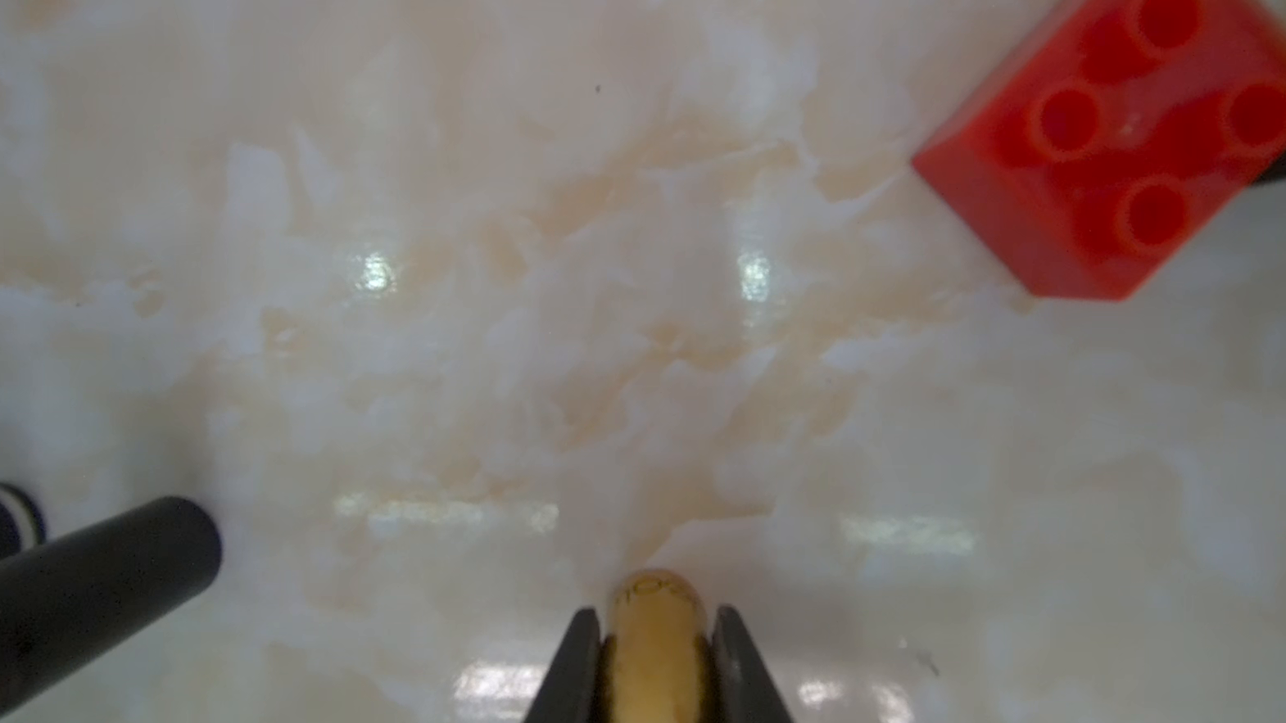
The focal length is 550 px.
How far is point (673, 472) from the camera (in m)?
0.102
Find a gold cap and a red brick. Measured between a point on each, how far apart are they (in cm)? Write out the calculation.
Gold cap: pixel (658, 711), depth ≈ 7.5 cm
Red brick: pixel (1120, 118), depth ≈ 7.6 cm
Gap in the image plane ≈ 9.9 cm
Depth gap = 7.6 - 7.5 = 0.1 cm
Distance = √(gap in the image plane² + depth gap²) = √(9.9² + 0.1²) = 9.9 cm
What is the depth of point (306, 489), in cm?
10.8
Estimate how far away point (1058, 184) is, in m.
0.077
